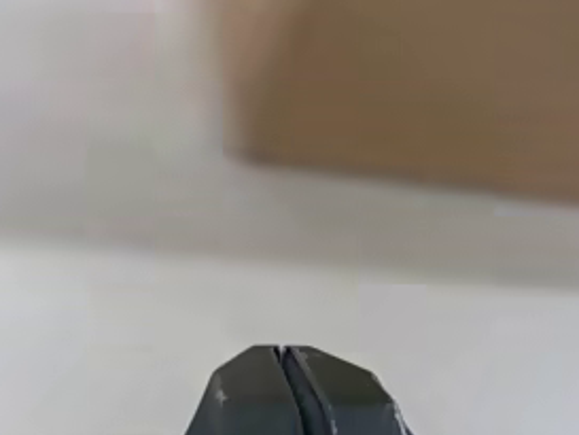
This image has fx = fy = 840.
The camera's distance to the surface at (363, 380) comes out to 7.7 cm.
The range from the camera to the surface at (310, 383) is 7.6 cm.
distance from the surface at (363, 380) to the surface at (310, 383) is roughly 0.5 cm
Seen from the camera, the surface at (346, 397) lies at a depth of 7.2 cm.
